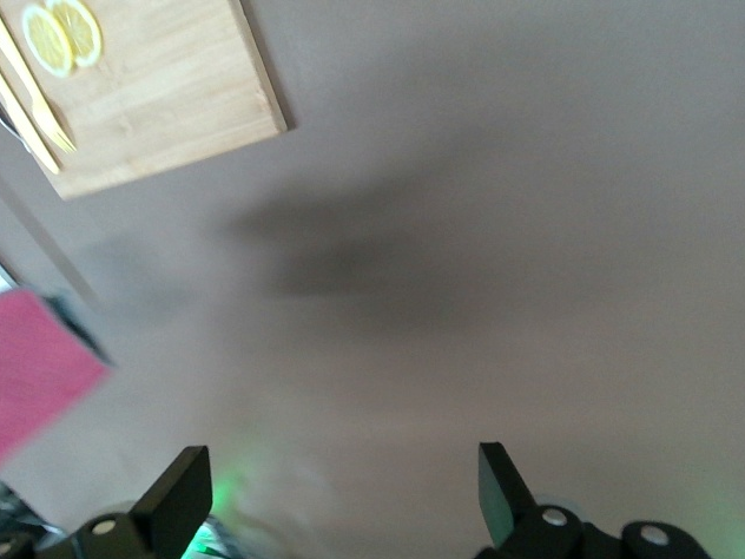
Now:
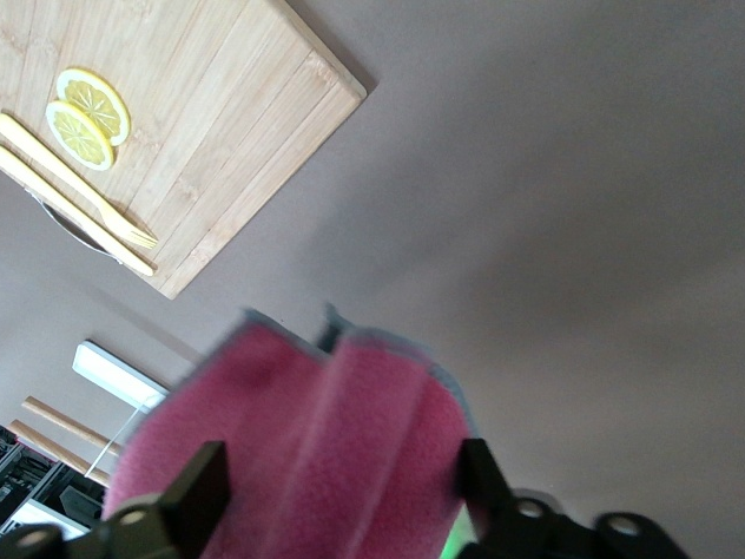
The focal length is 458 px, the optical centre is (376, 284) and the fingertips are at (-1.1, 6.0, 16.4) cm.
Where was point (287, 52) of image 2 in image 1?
[244, 80]
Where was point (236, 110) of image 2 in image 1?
[192, 94]
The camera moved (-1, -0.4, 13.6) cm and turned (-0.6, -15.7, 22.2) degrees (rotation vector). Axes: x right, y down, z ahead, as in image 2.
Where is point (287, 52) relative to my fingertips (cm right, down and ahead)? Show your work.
Same point in image 1: (244, 80)
Lens distortion: small
Corrected for the turn = (244, 80) rotated by (0.6, 15.7, -22.2) degrees = (306, 125)
Shift in y = 125 - 52 = 73 px
Pixels from centre = 125 - 284 = -159 px
Depth = (focal length * move down - pixels from centre * move ahead) / shift = (458 * (-0.4) - (-159) * 13.6) / 73 = (-183.2 - (-2162.4)) / 73 = 1979.2 / 73 = 27.1 cm
Right of the camera ≈ -5.3 cm
Down from the camera ≈ -13.9 cm
Offset = (right, down, depth) - fingertips = (-5.3, -13.9, 27.1) - (-1.1, 6.0, 16.4) = (-4.2, -19.9, 10.7) cm
If I closed now, would that point be between the fingertips? no
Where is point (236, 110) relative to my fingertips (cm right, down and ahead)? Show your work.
Same point in image 1: (192, 94)
Lens distortion: small
Corrected for the turn = (192, 94) rotated by (0.6, 15.7, -22.2) degrees = (270, 159)
Shift in y = 159 - 110 = 49 px
Pixels from centre = 159 - 284 = -125 px
Depth = (focal length * move down - pixels from centre * move ahead) / shift = (458 * (-0.4) - (-125) * 13.6) / 49 = (-183.2 - (-1700)) / 49 = 1516.8 / 49 = 31.0 cm
Right of the camera ≈ -9.6 cm
Down from the camera ≈ -11.9 cm
Offset = (right, down, depth) - fingertips = (-9.6, -11.9, 31.0) - (-1.1, 6.0, 16.4) = (-8.5, -17.9, 14.6) cm
If I closed now, would that point be between the fingertips? no
